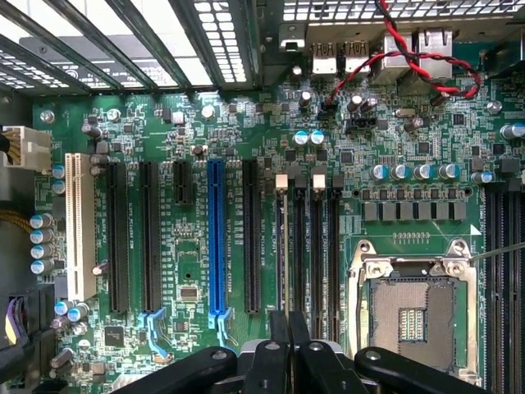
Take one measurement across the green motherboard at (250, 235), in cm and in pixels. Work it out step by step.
Physical size ≈ 26.4 cm
Edge pixels: (53, 239), (486, 231)
Size in the image = √((486 - 53)² + (239 - 231)²) = 433 px
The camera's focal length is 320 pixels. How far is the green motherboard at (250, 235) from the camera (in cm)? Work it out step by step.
Depth = focal length · physical size / size in the image = 320 · 26.4 / 433 = 19.5 cm
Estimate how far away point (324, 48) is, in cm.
17.7
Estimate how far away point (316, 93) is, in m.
0.193
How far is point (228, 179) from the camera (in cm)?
19.7
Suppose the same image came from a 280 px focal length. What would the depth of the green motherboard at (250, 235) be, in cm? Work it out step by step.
Depth = focal length · physical size / size in the image = 280 · 26.4 / 433 = 17.1 cm
